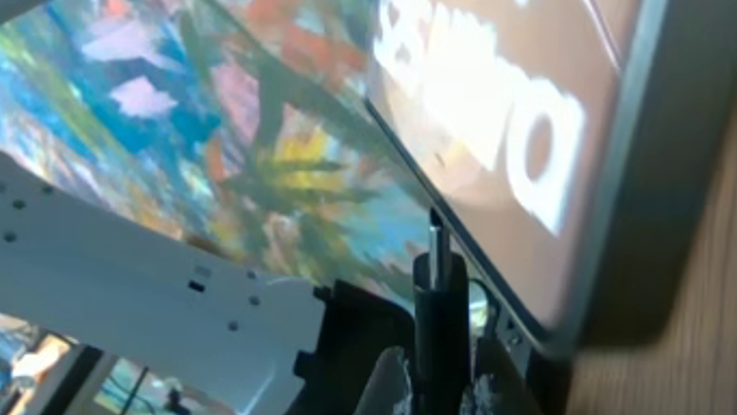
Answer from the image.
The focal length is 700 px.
**Question:** the depth at the spot at <27, 392> (centimeters)?
**Answer:** About 178 centimeters

**Question:** How far does the spot at <411, 375> lie from the point of view of this shot (centimeters)?
**Answer:** About 9 centimeters

**Question:** Which of these two is further from the camera: the spot at <46, 29>, the spot at <262, 253>?
**Answer:** The spot at <262, 253>

**Question:** distance camera the spot at <318, 78>
In centimeters, please.
**Answer:** About 109 centimeters

